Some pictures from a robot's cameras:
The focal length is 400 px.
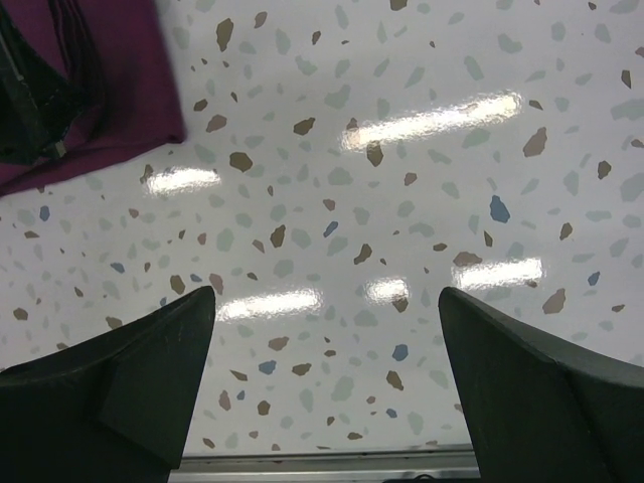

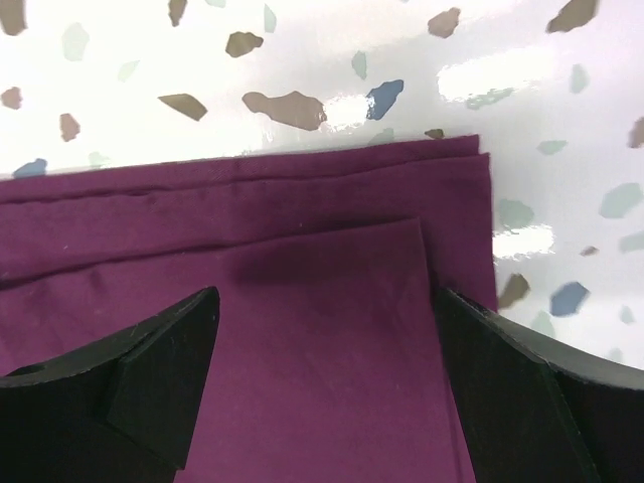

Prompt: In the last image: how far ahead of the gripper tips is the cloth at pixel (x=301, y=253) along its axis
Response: Approximately 0.016 metres.

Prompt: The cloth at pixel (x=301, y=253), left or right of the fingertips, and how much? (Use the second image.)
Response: 0.009 metres to the left, approximately.

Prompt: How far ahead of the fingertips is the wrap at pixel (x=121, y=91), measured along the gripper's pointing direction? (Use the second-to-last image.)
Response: About 0.219 metres along the axis.

